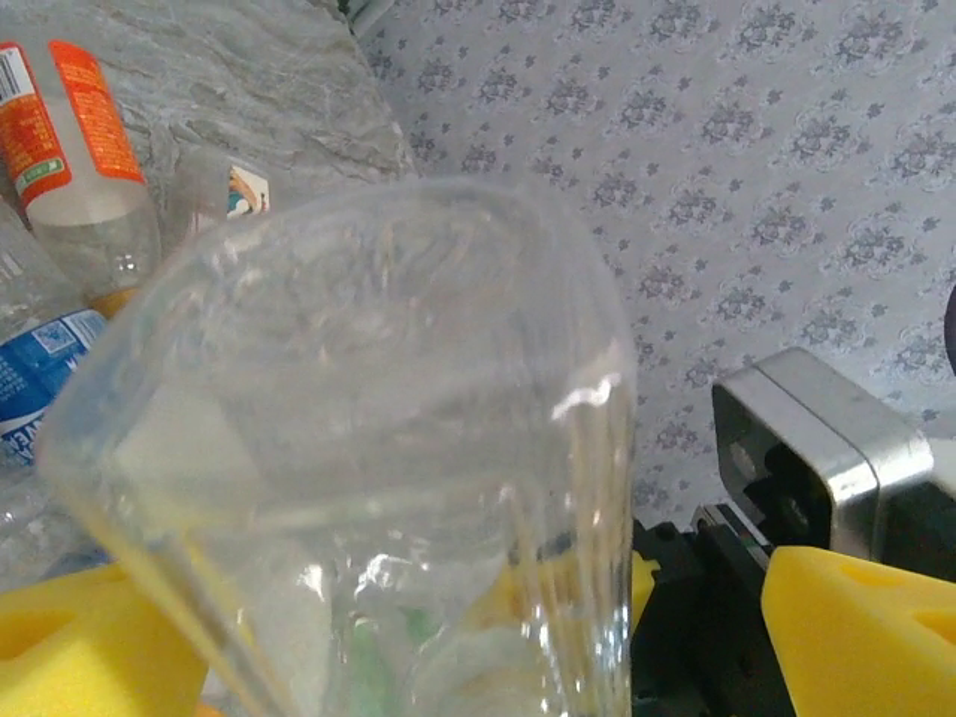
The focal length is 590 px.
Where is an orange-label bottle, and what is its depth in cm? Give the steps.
Location: (84, 82)
Opposite edges: (69, 44), (122, 179)
Apparent size = sqrt((122 - 69)^2 + (179 - 44)^2) = 145 px
Actual size: about 7.4 cm
Distance = focal length * actual size / apparent size = 590 * 7.4 / 145 = 30.1 cm
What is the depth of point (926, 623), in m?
0.067
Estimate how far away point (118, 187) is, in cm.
30.5
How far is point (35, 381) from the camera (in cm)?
23.9
